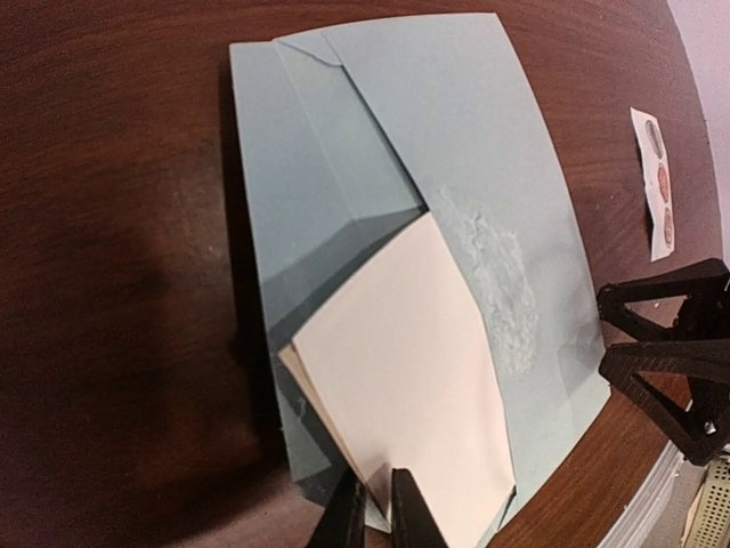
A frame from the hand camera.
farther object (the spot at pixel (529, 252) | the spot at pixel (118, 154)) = the spot at pixel (529, 252)
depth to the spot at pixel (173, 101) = 8.4 centimetres
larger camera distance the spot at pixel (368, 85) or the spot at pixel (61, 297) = the spot at pixel (368, 85)
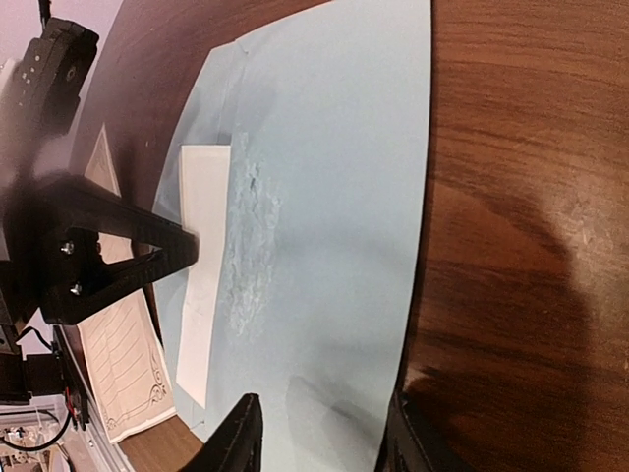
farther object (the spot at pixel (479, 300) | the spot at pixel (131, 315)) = the spot at pixel (131, 315)
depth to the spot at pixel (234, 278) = 14.0 centimetres
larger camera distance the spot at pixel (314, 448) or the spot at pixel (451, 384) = the spot at pixel (314, 448)
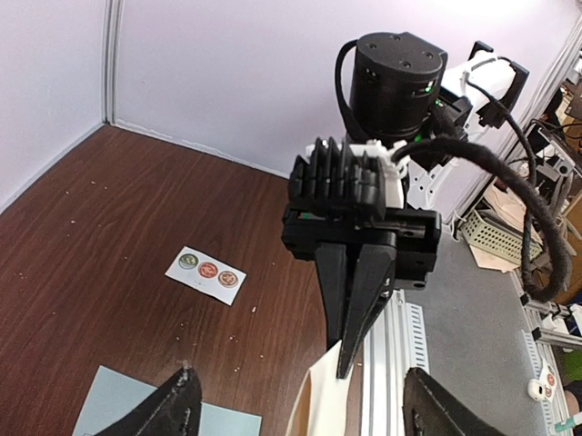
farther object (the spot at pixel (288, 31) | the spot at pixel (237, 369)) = the spot at pixel (288, 31)
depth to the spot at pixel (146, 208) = 52.2 centimetres
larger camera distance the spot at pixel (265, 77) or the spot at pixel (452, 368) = the spot at pixel (265, 77)
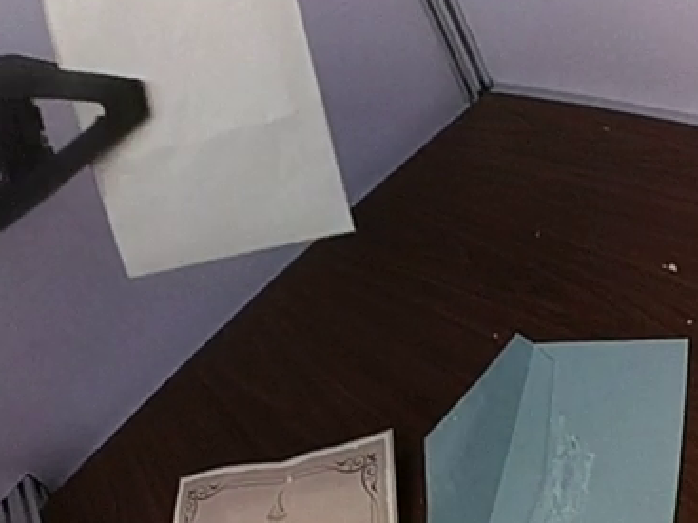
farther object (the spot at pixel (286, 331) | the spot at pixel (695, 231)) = the spot at pixel (286, 331)
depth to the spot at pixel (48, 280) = 60.2 centimetres
